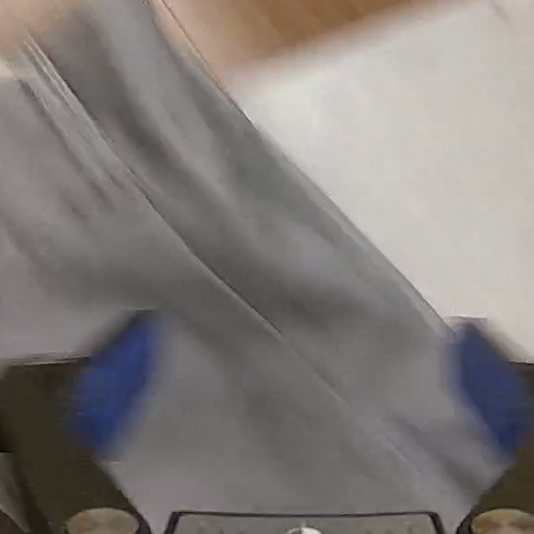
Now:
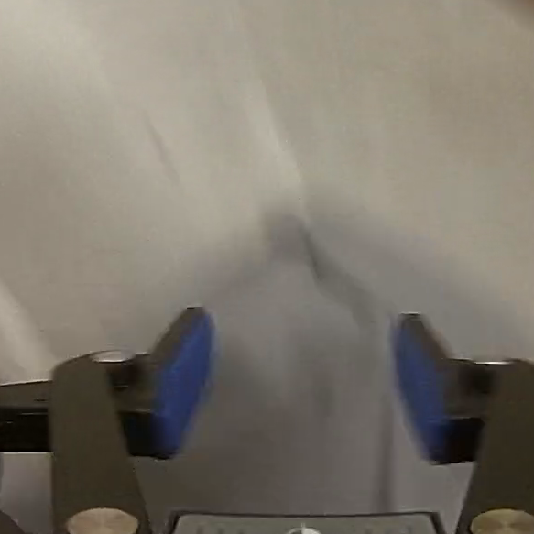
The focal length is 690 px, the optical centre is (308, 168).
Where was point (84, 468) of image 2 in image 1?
on the gripper
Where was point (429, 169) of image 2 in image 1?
out of view
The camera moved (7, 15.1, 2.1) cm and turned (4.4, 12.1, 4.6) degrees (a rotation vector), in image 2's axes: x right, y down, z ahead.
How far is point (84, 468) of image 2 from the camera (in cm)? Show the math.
Same point in image 1: it moves with the camera, so can't triangulate
Estimated depth ≈ 6.6 cm
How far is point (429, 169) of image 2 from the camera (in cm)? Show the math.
Same point in image 1: out of view, so can't triangulate
Estimated depth ≈ 31.6 cm
